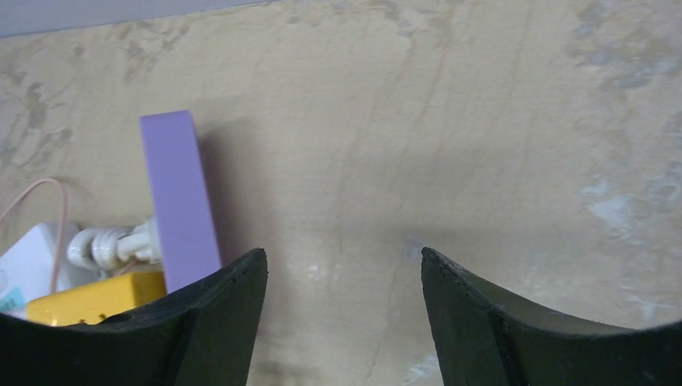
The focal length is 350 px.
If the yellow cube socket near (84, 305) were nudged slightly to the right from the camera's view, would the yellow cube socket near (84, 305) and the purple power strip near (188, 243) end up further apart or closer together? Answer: closer together
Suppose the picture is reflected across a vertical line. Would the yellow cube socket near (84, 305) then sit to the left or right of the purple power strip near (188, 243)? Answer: right
